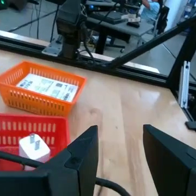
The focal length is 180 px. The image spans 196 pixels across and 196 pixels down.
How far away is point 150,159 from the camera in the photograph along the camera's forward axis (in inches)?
3.57

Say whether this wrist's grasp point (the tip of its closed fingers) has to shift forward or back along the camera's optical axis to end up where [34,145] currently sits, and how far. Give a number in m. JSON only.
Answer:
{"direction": "forward", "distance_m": 0.118}

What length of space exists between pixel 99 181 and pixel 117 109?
0.317 metres

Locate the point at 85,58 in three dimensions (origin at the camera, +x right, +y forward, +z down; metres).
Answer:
(-0.043, 0.609, -0.135)

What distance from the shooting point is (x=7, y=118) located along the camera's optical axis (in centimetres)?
25.3

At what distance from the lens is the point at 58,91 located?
1.221 feet

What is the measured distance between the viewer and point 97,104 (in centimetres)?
43.2

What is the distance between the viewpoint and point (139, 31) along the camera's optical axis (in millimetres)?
1076

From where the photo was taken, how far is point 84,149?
7.3 cm

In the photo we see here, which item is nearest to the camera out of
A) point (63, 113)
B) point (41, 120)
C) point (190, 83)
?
point (41, 120)

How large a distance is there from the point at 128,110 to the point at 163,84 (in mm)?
239

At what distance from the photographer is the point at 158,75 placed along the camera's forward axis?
64.6 cm

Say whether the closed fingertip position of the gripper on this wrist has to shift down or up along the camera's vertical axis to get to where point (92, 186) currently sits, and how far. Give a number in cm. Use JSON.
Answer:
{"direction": "down", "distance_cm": 2.0}

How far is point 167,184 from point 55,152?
235 mm

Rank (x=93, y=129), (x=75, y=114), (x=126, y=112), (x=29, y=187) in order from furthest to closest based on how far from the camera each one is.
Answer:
(x=126, y=112)
(x=75, y=114)
(x=93, y=129)
(x=29, y=187)

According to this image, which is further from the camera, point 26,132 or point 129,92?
point 129,92

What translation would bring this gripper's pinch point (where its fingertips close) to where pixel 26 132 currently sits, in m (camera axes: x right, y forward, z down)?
(-0.121, 0.159, 0.032)

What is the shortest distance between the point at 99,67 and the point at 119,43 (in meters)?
3.664

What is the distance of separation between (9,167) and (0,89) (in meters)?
0.154

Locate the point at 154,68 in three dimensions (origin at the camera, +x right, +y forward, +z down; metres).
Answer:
(0.243, 0.754, -0.126)

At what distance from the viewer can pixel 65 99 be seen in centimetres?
35.7

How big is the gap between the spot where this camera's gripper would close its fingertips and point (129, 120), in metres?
0.305

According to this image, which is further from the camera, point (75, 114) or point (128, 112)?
point (128, 112)

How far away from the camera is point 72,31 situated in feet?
1.706

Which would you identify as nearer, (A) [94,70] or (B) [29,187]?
(B) [29,187]

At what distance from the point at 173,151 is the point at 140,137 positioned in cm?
31.0

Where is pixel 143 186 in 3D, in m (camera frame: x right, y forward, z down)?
(0.072, 0.271, 0.138)
